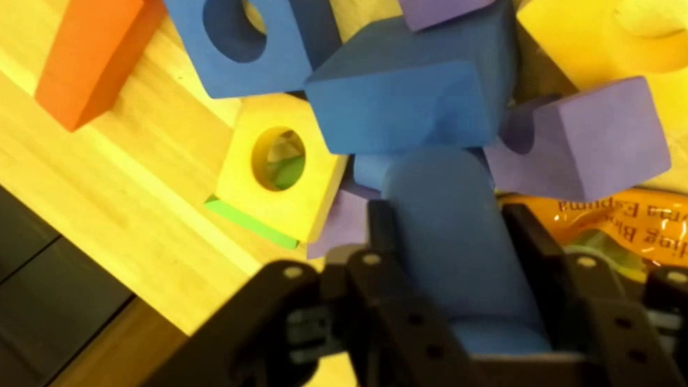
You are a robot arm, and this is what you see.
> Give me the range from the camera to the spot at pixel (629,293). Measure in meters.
Roughly 0.119 meters.
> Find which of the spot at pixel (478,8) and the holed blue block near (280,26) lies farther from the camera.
It would be the holed blue block near (280,26).
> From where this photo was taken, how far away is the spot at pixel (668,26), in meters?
Around 0.211 meters.
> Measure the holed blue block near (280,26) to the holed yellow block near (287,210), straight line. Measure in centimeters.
About 10.1 centimeters.
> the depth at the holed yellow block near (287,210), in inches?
Approximately 11.4 inches.
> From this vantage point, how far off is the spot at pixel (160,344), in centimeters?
Around 241.9 centimeters.
